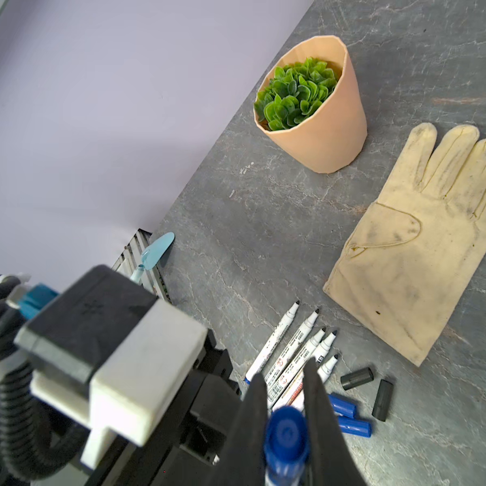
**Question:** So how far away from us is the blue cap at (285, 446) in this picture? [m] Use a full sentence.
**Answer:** The blue cap at (285, 446) appears at a camera distance of 0.067m.

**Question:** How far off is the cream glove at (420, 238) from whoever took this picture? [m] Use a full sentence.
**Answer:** From the lens, the cream glove at (420, 238) is about 0.310m away.

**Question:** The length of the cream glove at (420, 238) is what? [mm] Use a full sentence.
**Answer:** The overall length of the cream glove at (420, 238) works out to 231mm.

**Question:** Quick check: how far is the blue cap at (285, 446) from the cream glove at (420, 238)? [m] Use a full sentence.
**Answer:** From the blue cap at (285, 446) to the cream glove at (420, 238) it is 0.291m.

